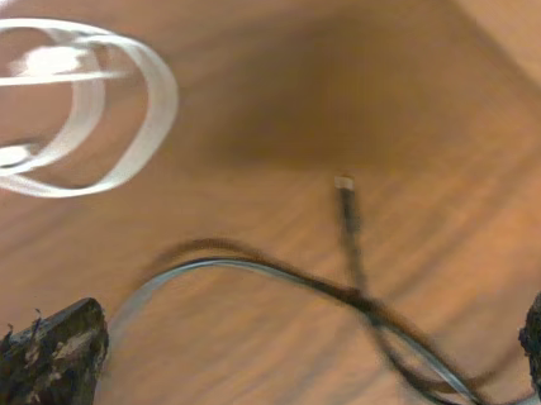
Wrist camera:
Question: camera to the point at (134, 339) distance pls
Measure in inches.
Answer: I'd estimate 9 in.

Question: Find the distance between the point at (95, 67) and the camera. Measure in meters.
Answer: 0.27 m or so.

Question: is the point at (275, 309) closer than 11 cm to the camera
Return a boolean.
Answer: false

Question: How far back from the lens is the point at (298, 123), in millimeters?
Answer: Approximately 246 mm.

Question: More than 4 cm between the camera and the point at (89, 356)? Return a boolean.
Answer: true

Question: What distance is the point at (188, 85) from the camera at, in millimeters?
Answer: Close to 260 mm.

